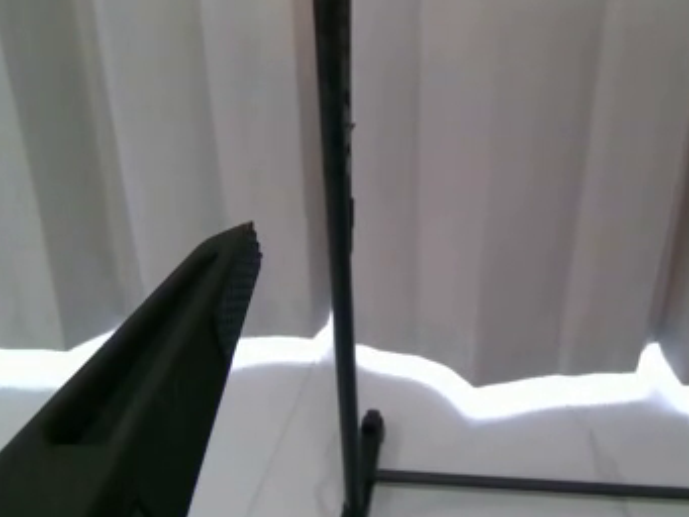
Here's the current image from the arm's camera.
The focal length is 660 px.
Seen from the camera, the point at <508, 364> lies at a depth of 1172 millimetres.
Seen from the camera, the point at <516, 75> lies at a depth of 964 millimetres.
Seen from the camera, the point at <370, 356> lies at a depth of 1262 millimetres.
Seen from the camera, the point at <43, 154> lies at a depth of 1165 millimetres.
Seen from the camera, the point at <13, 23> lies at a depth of 1073 millimetres.
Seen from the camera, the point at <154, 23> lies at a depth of 1058 millimetres.
